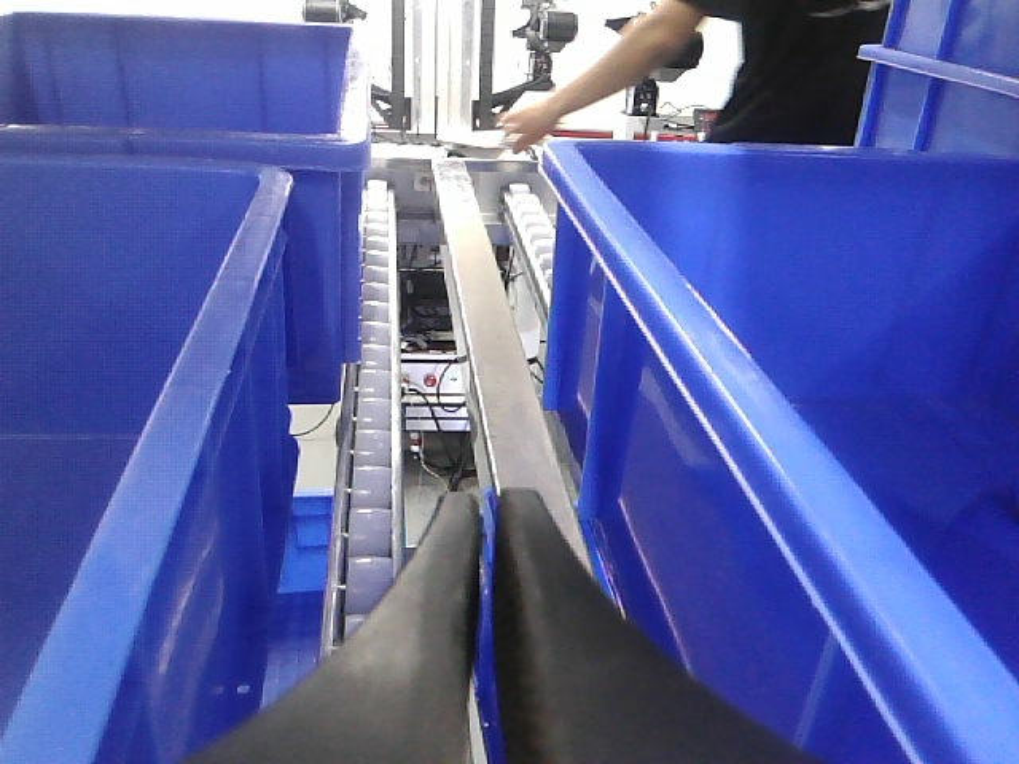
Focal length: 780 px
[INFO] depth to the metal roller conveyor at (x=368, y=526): 413 mm
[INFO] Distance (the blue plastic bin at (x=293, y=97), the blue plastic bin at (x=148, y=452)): 706 mm
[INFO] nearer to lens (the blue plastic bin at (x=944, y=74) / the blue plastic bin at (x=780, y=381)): The blue plastic bin at (x=780, y=381)
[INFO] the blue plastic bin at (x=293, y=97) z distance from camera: 819 mm
